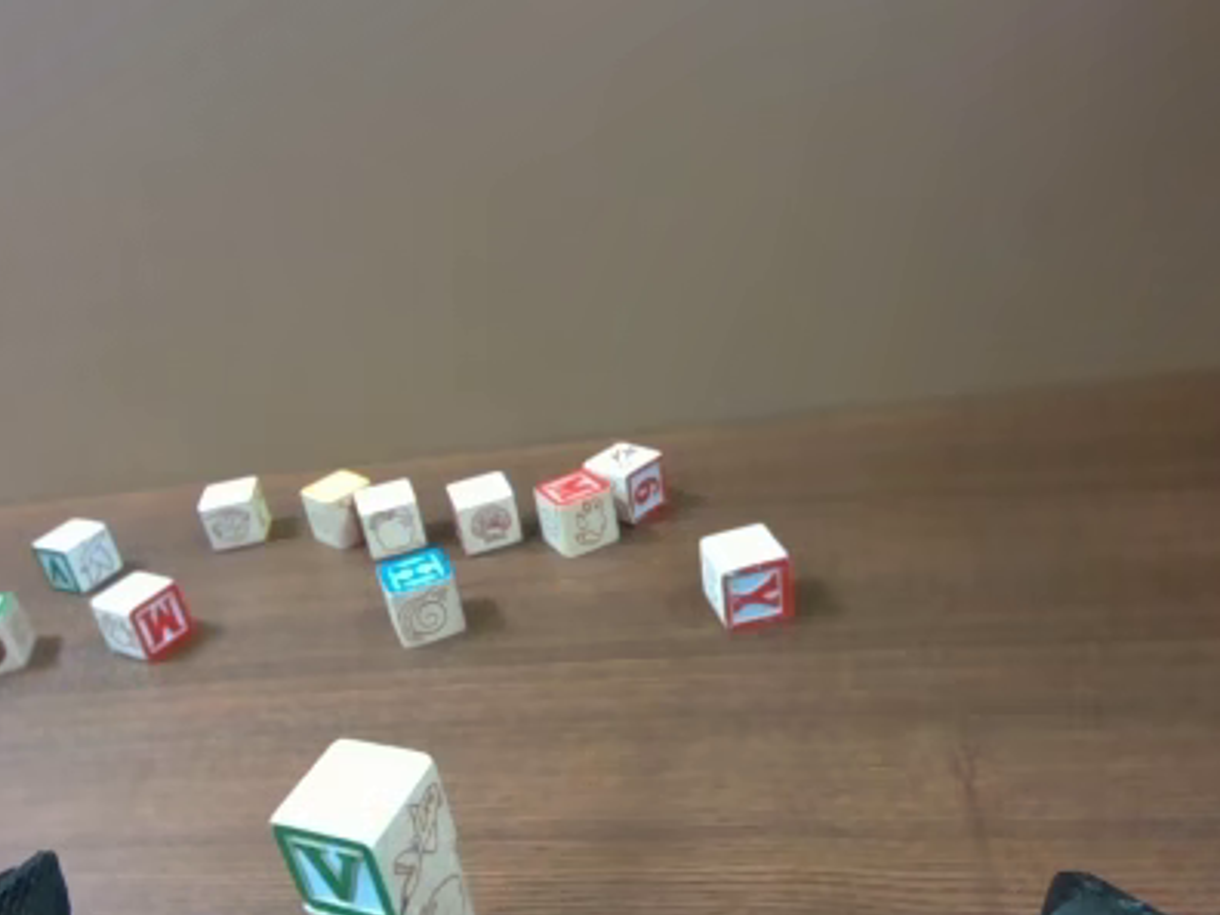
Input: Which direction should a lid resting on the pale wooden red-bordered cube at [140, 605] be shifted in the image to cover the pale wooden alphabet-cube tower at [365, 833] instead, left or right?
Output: Right.
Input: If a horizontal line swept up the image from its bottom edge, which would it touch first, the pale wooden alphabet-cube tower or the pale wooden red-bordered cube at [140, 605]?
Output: The pale wooden alphabet-cube tower.
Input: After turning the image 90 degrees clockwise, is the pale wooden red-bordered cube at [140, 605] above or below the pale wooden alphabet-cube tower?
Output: Above.
